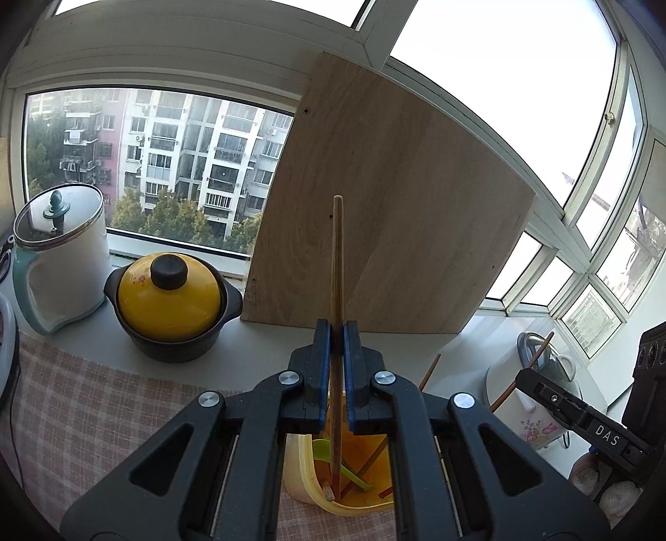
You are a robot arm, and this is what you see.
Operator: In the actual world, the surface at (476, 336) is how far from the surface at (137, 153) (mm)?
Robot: It's about 922 mm.
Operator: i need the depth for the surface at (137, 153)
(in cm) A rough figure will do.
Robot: It's roughly 32 cm from the lens.
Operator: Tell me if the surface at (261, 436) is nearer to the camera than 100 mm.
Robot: Yes
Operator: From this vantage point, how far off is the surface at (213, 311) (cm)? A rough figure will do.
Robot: The camera is 30 cm from the surface at (213, 311).
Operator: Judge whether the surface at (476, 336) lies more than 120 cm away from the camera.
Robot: No
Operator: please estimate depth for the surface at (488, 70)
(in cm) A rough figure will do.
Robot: Roughly 34 cm from the viewpoint.
